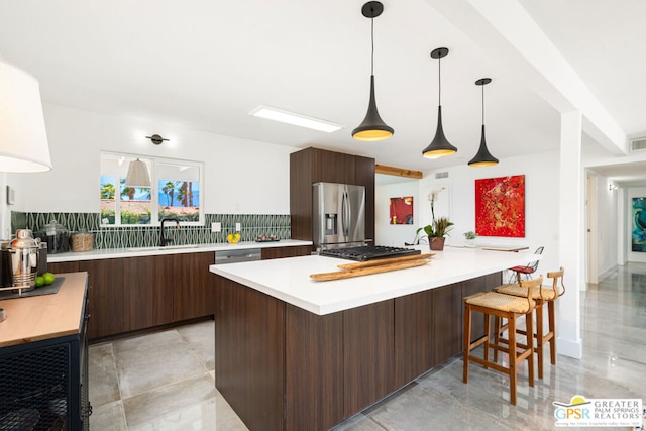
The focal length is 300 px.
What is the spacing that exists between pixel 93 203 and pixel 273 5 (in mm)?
3188

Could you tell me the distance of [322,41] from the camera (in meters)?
2.14

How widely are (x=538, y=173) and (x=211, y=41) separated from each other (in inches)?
239

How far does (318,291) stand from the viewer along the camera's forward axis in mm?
1432

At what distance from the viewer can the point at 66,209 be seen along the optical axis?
3.37 m

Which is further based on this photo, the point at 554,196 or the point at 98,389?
the point at 554,196

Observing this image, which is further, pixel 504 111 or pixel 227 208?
pixel 227 208

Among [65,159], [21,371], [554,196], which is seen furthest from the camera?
[554,196]

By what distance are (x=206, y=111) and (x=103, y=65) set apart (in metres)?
1.15

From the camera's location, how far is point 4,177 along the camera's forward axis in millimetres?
2361

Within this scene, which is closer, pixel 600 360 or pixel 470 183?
pixel 600 360

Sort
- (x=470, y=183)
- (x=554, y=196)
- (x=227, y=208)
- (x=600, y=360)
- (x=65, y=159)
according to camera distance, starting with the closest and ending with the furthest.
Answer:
(x=600, y=360) → (x=65, y=159) → (x=227, y=208) → (x=554, y=196) → (x=470, y=183)

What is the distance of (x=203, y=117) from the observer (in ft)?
12.3

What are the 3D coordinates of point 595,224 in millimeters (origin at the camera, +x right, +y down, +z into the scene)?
(5492, 183, 6055)

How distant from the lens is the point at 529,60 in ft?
6.33

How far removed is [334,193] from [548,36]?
3.27 meters

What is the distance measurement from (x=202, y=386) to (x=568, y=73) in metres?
3.91

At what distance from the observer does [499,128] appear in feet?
13.7

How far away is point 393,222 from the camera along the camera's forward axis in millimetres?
9438

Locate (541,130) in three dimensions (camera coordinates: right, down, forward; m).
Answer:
(3.12, -1.21, 4.28)

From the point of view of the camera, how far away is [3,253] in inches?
59.2

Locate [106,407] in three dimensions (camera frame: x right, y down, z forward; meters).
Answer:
(-1.48, 1.31, 2.05)

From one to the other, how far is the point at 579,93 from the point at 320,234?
3432mm
